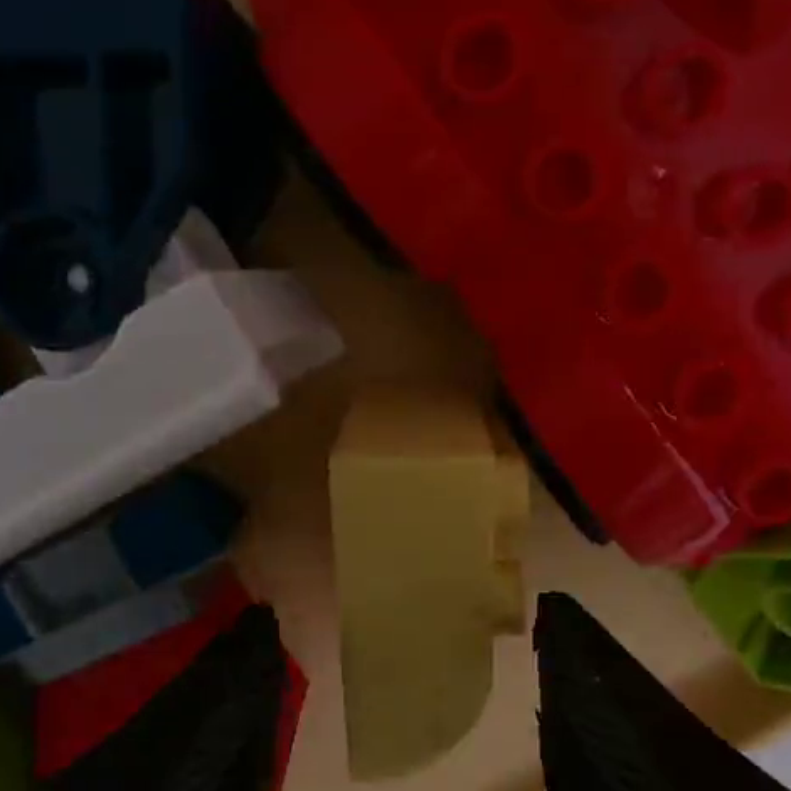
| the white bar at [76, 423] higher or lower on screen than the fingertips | higher |
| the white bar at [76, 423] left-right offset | left 3.5 centimetres |
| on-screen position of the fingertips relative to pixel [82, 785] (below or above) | above |
